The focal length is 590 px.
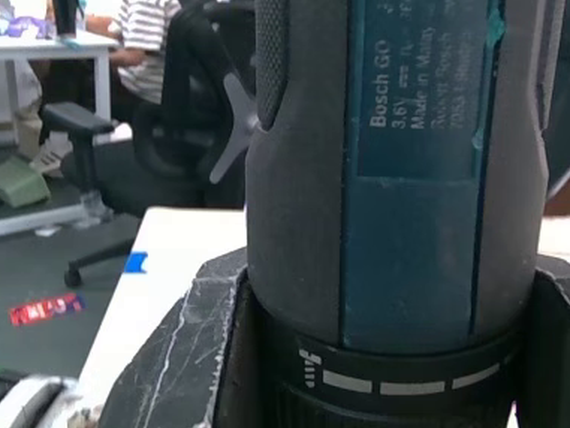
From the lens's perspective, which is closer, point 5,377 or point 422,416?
point 422,416

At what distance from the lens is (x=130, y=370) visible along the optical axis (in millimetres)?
65

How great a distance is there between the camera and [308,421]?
7.5 cm

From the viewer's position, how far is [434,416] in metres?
0.070

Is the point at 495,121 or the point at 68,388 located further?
the point at 68,388

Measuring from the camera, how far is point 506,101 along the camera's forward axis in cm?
5.9

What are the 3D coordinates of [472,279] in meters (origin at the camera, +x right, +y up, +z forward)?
(0.021, -0.007, 0.065)

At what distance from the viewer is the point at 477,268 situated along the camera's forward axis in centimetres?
6.4

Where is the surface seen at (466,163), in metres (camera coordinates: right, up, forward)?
(0.019, 0.005, 0.060)

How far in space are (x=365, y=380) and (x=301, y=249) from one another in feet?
0.056

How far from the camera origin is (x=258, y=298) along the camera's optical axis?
2.98 inches

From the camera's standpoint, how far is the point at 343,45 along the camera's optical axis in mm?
59

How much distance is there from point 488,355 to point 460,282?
12mm

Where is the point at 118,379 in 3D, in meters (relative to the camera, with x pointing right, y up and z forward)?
(-0.017, -0.017, 0.065)

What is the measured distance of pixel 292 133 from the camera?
64 mm

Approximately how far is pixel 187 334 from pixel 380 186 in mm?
27

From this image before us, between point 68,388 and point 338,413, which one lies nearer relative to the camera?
point 338,413

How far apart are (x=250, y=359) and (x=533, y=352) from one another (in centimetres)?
3.7

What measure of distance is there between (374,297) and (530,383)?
0.095 ft

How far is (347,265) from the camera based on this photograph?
65mm

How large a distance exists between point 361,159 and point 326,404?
0.031 meters
